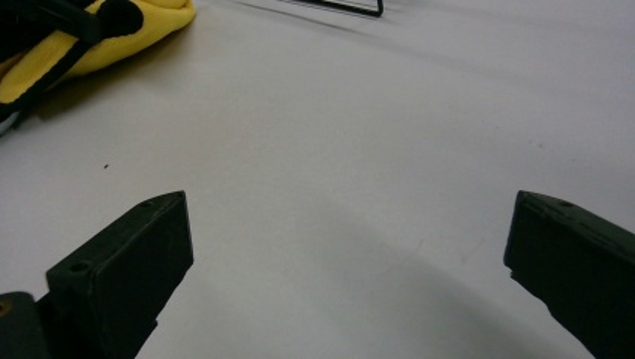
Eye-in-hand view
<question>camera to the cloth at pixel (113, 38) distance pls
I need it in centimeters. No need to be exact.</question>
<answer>30 centimeters</answer>
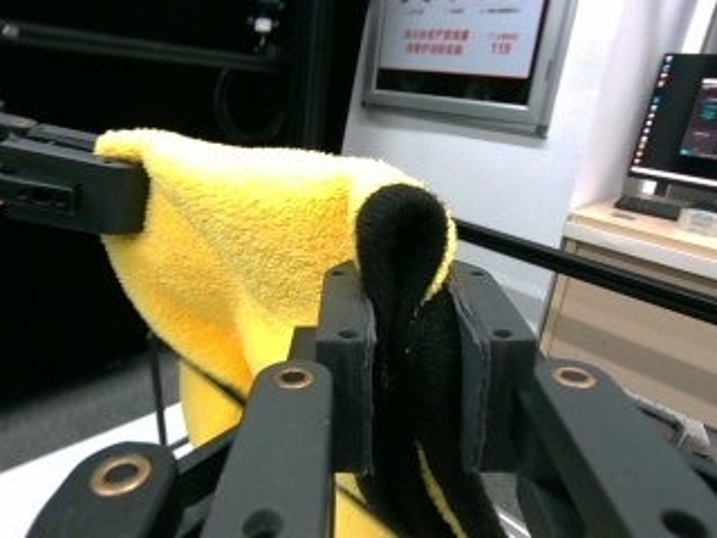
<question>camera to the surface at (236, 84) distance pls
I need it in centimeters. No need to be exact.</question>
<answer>141 centimeters</answer>
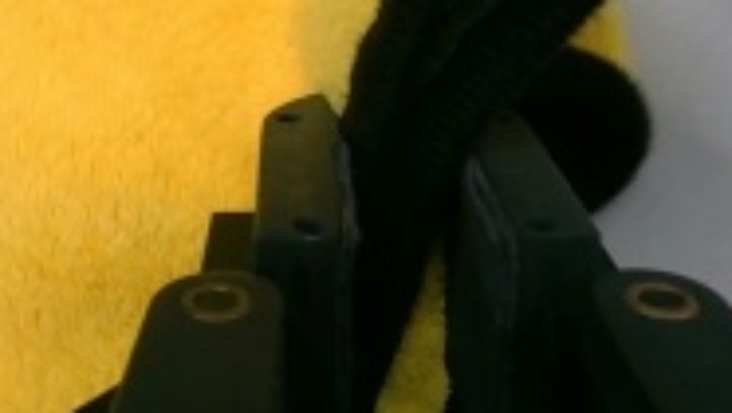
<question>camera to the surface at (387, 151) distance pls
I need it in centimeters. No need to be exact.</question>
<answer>9 centimeters</answer>
